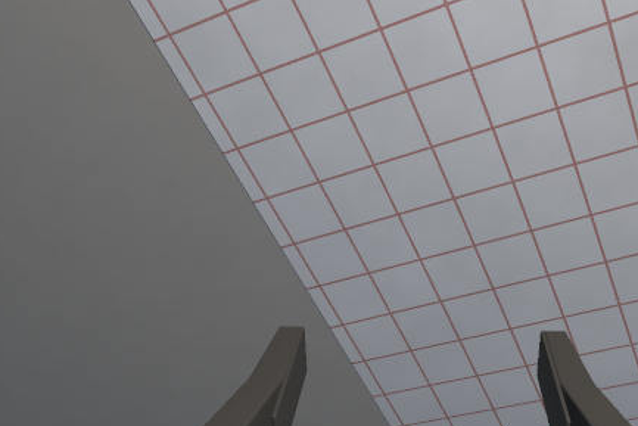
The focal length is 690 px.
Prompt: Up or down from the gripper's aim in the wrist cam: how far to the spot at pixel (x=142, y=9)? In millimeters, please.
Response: Just 48 mm up.

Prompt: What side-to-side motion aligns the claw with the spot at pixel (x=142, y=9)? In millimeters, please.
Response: From here, 139 mm left.

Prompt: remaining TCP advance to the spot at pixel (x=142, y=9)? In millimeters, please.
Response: Roughly 226 mm.

